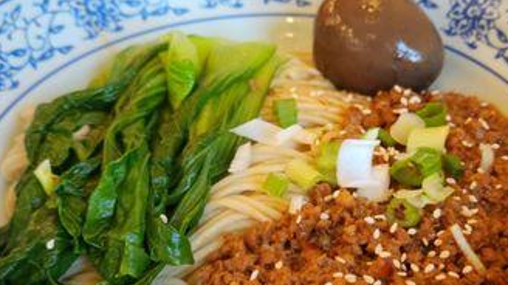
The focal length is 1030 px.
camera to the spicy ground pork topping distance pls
0.325 m
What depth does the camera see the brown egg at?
0.389 m
